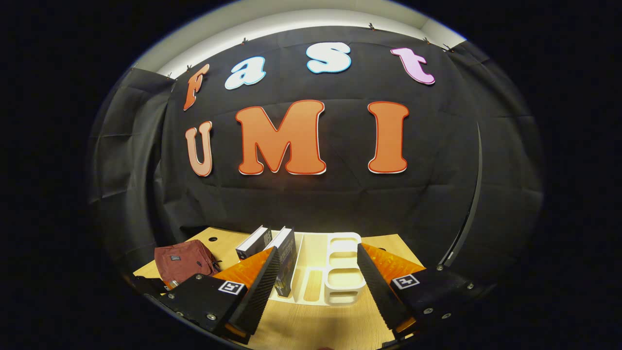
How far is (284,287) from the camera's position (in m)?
0.325

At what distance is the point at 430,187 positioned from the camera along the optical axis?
1.758ft

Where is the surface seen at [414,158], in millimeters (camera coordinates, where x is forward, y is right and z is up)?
(499, 389, 90)

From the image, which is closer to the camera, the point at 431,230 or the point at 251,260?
the point at 251,260

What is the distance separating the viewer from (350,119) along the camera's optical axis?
0.480m

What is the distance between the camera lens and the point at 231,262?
1.597 feet

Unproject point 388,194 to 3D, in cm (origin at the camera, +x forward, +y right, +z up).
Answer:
(56.5, 30.5, -6.8)

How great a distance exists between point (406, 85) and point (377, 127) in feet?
0.863

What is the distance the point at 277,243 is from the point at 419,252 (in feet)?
2.555

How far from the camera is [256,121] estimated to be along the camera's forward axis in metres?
0.517

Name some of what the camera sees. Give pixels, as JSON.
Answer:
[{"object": "schoolbag", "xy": [182, 260]}]

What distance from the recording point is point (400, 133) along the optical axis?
0.473 metres

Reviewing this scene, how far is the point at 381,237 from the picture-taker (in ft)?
2.109

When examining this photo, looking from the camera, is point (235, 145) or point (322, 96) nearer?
point (322, 96)

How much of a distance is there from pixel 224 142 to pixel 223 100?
0.224 metres

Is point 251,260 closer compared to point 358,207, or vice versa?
point 251,260

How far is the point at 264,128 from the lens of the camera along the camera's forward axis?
519 mm

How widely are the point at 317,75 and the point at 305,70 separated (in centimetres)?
5.6
